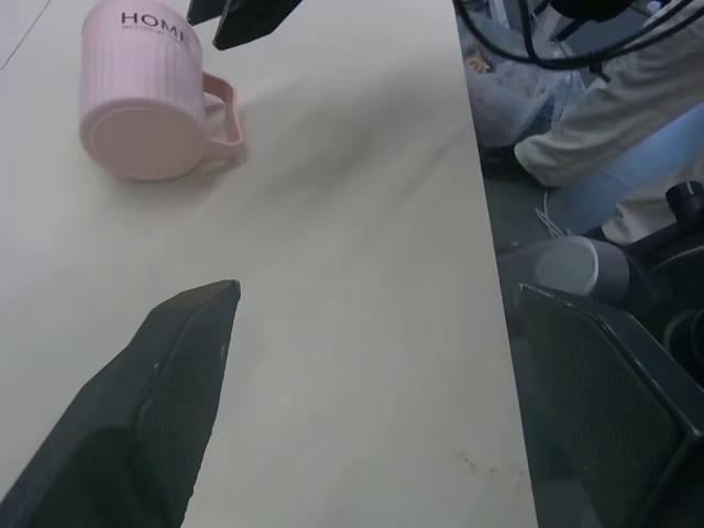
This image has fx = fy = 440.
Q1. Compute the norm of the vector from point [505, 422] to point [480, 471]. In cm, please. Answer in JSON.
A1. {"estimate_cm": 3.1}

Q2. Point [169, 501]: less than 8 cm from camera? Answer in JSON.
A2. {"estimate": true}

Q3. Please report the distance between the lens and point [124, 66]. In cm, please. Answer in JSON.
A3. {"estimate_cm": 23.4}

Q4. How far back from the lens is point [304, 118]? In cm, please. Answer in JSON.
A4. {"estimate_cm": 34.9}

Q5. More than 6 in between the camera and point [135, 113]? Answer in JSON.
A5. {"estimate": true}

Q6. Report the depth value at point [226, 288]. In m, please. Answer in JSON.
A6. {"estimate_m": 0.093}

